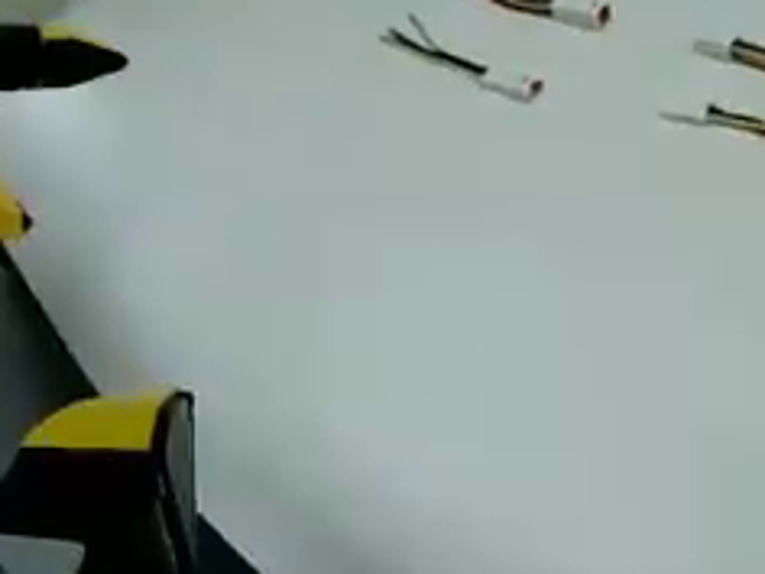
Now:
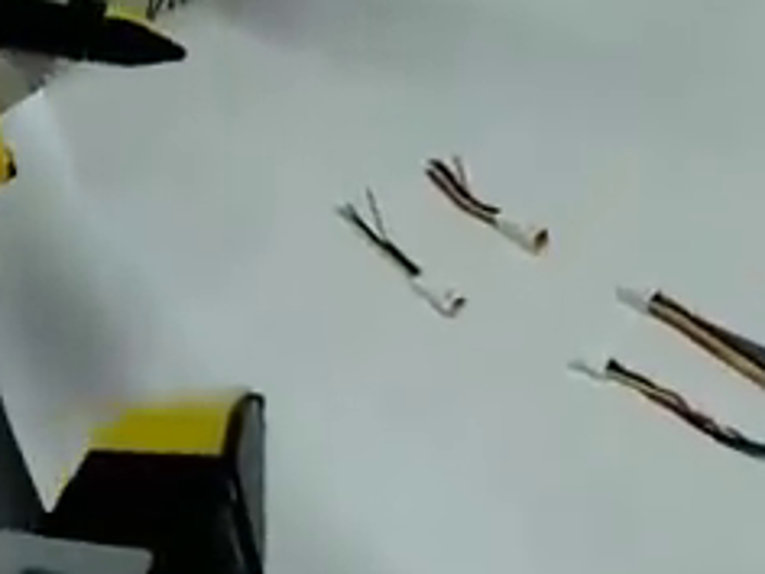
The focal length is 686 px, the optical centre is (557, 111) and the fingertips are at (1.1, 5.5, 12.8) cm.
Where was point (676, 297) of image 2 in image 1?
[756, 41]
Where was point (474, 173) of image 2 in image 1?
out of view
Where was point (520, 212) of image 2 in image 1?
out of view
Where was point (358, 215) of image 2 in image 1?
[404, 37]
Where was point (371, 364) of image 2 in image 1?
[457, 159]
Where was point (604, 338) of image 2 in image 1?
[694, 89]
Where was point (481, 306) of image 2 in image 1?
[557, 85]
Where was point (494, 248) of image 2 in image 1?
[556, 34]
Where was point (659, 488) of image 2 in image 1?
out of view
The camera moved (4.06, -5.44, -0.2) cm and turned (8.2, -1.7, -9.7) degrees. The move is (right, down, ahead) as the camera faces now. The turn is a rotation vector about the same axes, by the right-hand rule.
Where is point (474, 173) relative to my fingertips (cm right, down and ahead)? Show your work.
Same point in image 1: out of view, so can't triangulate
Estimated depth ≈ 36.6 cm
Right of the camera = (x - centre x) * depth / focal length = (474 - 557) * 36.6 / 686 = -4.4 cm
Down from the camera = (y - centre y) * depth / focal length = (173 - 111) * 36.6 / 686 = 3.3 cm
From the fingertips = (right, down, depth) - fingertips = (-4.4, 3.3, 36.6) - (1.1, 5.5, 12.8) = (-5.5, -2.2, 23.8) cm
Between the fingers? no
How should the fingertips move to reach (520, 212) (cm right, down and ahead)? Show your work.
Same point in image 1: out of view, so can't triangulate
Estimated depth ≈ 33.9 cm
Right of the camera = (x - centre x) * depth / focal length = (520 - 557) * 33.9 / 686 = -1.8 cm
Down from the camera = (y - centre y) * depth / focal length = (212 - 111) * 33.9 / 686 = 5.0 cm
From the fingertips = (right, down, depth) - fingertips = (-1.8, 5.0, 33.9) - (1.1, 5.5, 12.8) = (-2.9, -0.5, 21.1) cm
Between the fingers? no
